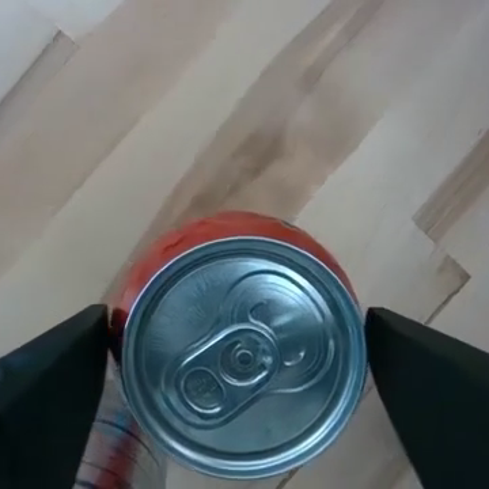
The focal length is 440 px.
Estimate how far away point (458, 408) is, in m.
0.074
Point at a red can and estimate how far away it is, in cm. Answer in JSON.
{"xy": [238, 321], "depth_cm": 9.5}
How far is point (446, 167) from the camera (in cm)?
21.0
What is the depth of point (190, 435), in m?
0.095
